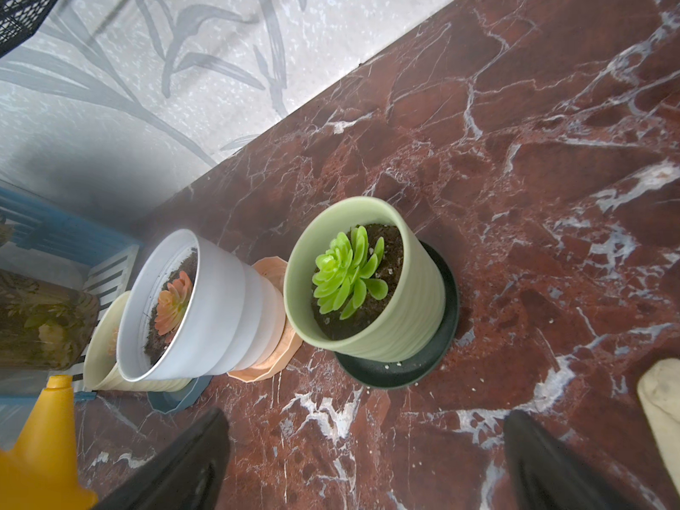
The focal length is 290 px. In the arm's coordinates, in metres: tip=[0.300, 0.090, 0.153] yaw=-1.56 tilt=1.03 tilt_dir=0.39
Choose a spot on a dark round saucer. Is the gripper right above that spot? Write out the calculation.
Dark round saucer: pixel (403, 372)
Where the gripper would land: (471, 414)
Gap right in the picture ≈ -0.051 m
Gap up in the picture ≈ 0.029 m
Picture right, in the arm's axes = (cos(yaw), sin(yaw)) = (cos(-1.56), sin(-1.56)) = (0.011, -1.000)
Picture up, in the arm's axes = (-sin(yaw), cos(yaw)) = (1.000, 0.011)
Move = gap right × picture right + gap up × picture up = -0.051 × (0.011, -1.000) + 0.029 × (1.000, 0.011) = (0.028, 0.051) m
Goal = tip + move = (0.300, 0.090) + (0.028, 0.051) = (0.328, 0.141) m
Distance to move = √(0.028² + 0.051²) = 0.058 m
Lined up (within 0.02 m)? 0.058 ≥ 0.02, so no
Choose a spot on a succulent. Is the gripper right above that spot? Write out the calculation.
Succulent: pixel (344, 279)
Where the gripper would land: (471, 414)
Gap right in the picture ≈ -0.055 m
Gap up in the picture ≈ 0.080 m
Picture right, in the arm's axes = (cos(yaw), sin(yaw)) = (cos(-1.56), sin(-1.56)) = (0.011, -1.000)
Picture up, in the arm's axes = (-sin(yaw), cos(yaw)) = (1.000, 0.011)
Move = gap right × picture right + gap up × picture up = -0.055 × (0.011, -1.000) + 0.080 × (1.000, 0.011) = (0.079, 0.056) m
Goal = tip + move = (0.300, 0.090) + (0.079, 0.056) = (0.379, 0.146) m
Distance to move = √(0.079² + 0.056²) = 0.097 m
Lined up (within 0.02 m)? 0.097 ≥ 0.02, so no
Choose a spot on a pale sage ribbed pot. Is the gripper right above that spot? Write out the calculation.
Pale sage ribbed pot: pixel (400, 332)
Where the gripper would land: (471, 414)
Gap right in the picture ≈ -0.022 m
Gap up in the picture ≈ 0.044 m
Picture right, in the arm's axes = (cos(yaw), sin(yaw)) = (cos(-1.56), sin(-1.56)) = (0.011, -1.000)
Picture up, in the arm's axes = (-sin(yaw), cos(yaw)) = (1.000, 0.011)
Move = gap right × picture right + gap up × picture up = -0.022 × (0.011, -1.000) + 0.044 × (1.000, 0.011) = (0.044, 0.022) m
Goal = tip + move = (0.300, 0.090) + (0.044, 0.022) = (0.344, 0.112) m
Distance to move = √(0.044² + 0.022²) = 0.049 m
Lined up (within 0.02 m)? 0.049 ≥ 0.02, so no
